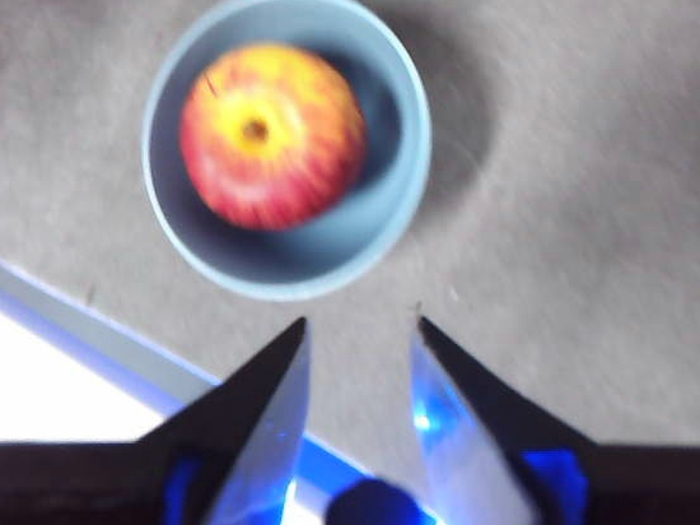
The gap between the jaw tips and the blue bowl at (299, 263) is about 5 in.
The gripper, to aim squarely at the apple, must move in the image up.
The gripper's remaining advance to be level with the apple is 4 in.
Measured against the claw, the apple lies left.
